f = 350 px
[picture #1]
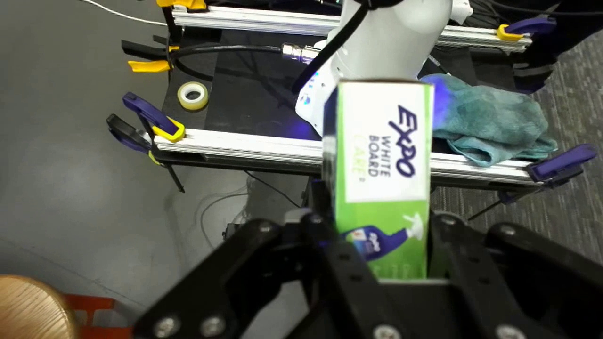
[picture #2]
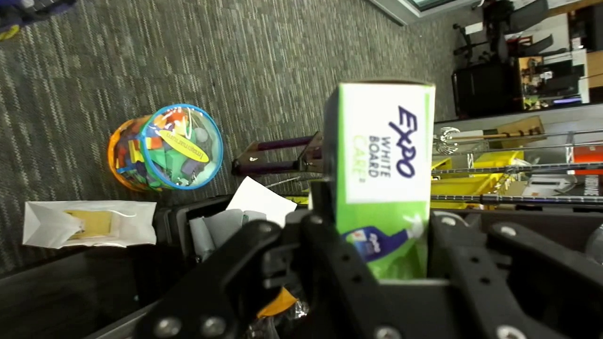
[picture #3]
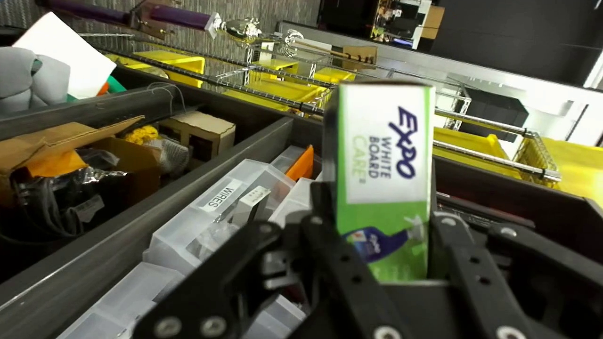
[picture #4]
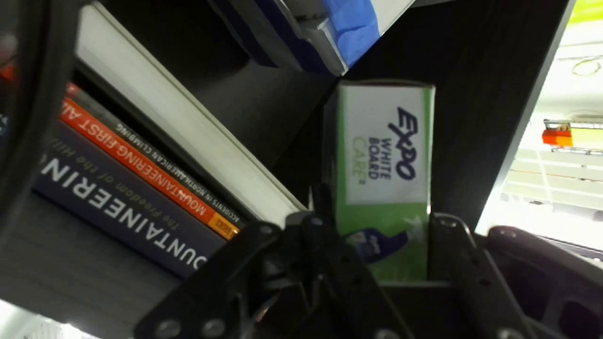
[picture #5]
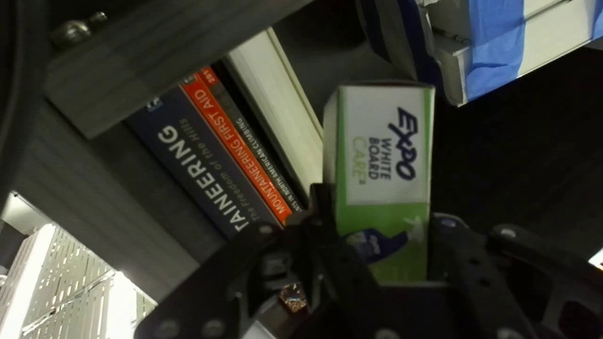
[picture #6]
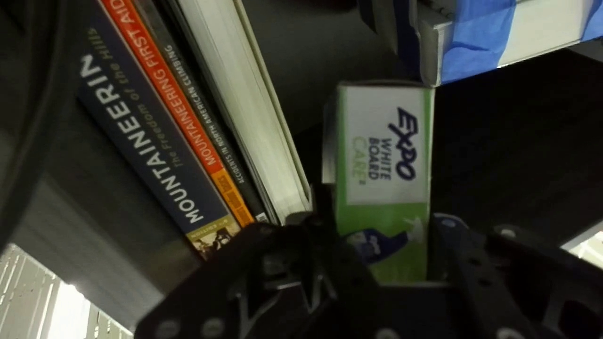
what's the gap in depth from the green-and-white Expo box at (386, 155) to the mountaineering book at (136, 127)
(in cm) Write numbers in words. Six centimetres
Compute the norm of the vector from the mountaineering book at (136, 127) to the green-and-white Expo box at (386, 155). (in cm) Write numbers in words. Fourteen centimetres
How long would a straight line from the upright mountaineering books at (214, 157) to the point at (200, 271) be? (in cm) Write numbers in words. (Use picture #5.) Twelve centimetres
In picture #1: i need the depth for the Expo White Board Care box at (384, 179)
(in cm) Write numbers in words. Thirteen centimetres
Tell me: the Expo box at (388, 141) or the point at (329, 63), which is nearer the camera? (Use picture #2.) The Expo box at (388, 141)
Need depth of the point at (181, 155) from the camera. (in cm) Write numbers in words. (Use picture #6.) Twenty-one centimetres
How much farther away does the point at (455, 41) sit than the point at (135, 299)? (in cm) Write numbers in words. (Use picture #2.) Three hundred sixty-nine centimetres
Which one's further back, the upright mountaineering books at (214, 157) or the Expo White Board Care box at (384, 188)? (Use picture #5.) The upright mountaineering books
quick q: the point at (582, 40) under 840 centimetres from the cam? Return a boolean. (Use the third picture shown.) True
